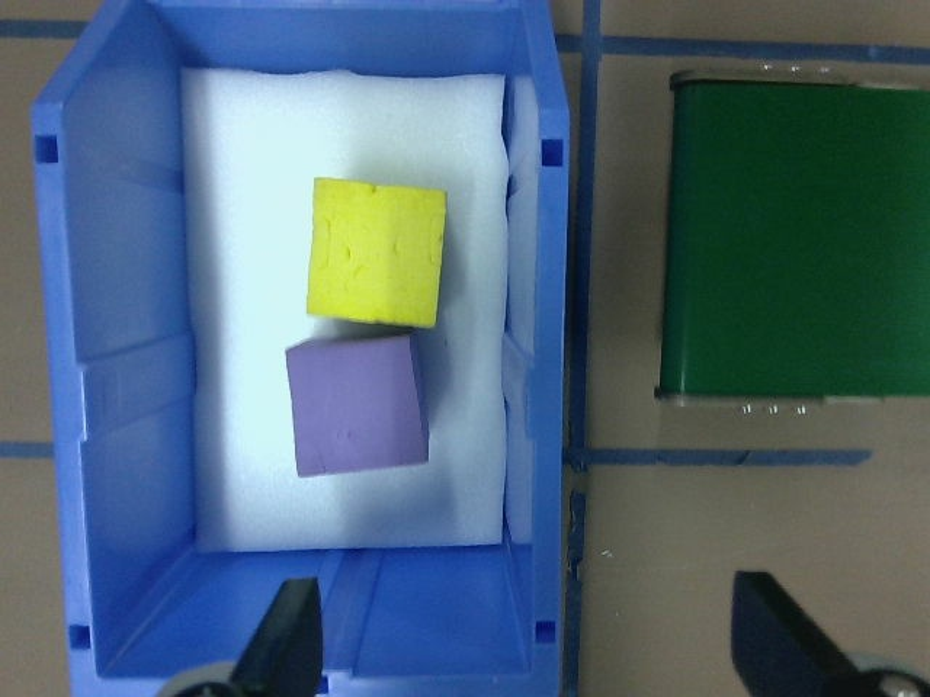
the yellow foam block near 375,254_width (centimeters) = 5.8
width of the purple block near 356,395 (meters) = 0.059
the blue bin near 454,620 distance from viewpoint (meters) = 0.319
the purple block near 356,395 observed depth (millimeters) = 311
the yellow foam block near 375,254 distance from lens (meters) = 0.305
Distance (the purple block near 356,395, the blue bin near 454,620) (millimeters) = 117
